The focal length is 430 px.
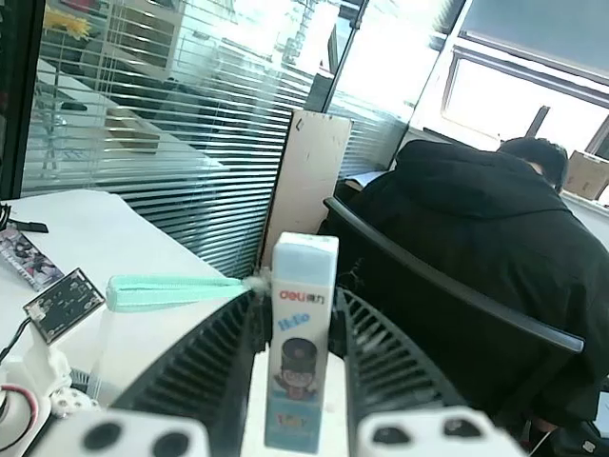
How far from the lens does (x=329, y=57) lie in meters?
1.34

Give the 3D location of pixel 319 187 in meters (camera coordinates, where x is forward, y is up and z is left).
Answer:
(1.544, 0.150, -0.019)

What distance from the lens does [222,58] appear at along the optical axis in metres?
1.01

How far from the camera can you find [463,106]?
2115mm

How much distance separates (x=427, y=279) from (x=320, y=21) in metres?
0.88

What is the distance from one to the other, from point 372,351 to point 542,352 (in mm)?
653

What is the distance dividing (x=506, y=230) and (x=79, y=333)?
0.69 m

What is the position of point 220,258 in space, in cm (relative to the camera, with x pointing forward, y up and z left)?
(134.6, -9.3, 29.5)

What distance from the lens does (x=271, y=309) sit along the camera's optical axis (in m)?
0.13

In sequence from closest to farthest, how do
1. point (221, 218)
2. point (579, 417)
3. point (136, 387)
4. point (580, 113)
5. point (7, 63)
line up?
point (136, 387) < point (7, 63) < point (579, 417) < point (221, 218) < point (580, 113)

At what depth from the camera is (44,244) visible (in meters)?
0.65

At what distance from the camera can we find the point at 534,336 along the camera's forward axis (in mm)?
598

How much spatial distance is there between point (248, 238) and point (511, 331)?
94.3cm

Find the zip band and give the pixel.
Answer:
(172,290)

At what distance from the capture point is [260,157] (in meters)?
1.31

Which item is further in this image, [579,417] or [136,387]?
[579,417]

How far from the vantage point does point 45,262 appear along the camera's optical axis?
58.9 cm

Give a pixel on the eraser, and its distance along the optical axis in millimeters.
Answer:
[300,333], 128 millimeters

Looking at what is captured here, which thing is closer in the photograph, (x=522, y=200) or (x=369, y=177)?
(x=522, y=200)
